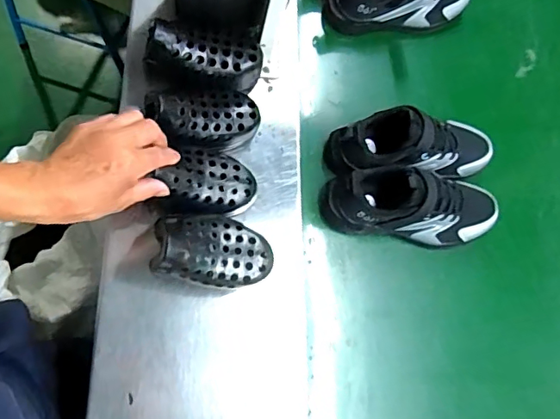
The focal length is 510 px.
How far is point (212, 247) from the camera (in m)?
0.493
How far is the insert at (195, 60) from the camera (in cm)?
63.8
